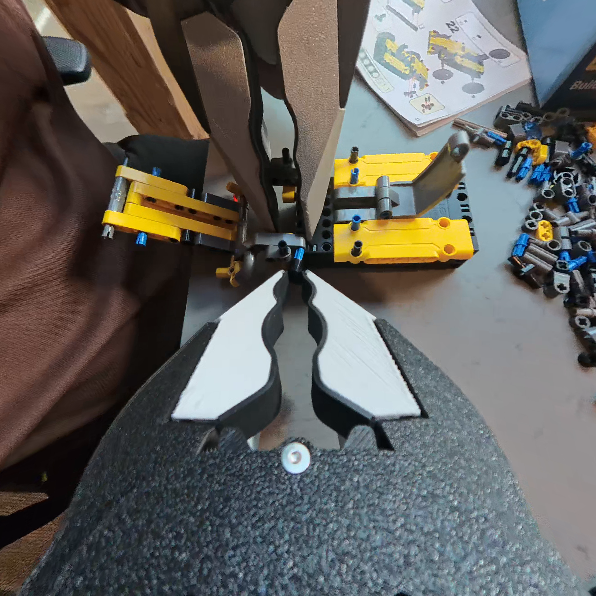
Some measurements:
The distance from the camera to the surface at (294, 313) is 6.5 inches.
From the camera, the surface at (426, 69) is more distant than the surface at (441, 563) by 7.1 inches.
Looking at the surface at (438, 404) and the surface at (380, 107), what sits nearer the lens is the surface at (438, 404).
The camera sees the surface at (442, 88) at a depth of 8.3 inches.
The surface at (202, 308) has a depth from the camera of 6.8 inches.
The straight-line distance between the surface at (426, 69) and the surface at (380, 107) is 2.2 inches.
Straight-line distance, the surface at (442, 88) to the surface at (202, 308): 10.4 inches.
